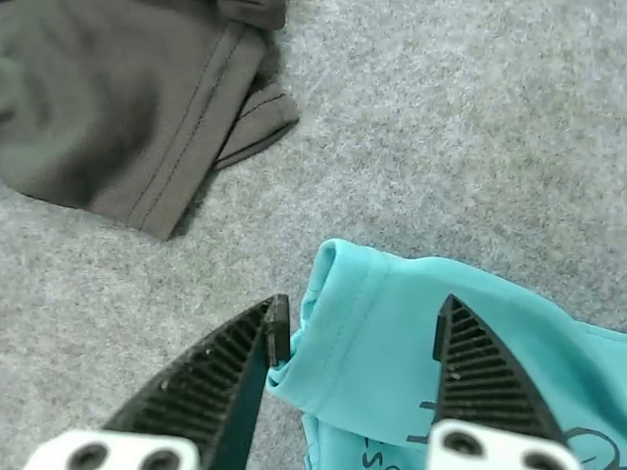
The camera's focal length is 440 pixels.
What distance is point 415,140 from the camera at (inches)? About 7.6 inches.
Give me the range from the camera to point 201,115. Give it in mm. Roughly 176 millimeters.
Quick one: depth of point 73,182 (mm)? Roughly 166 millimeters.
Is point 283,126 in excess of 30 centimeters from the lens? No.
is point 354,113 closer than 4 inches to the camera No.
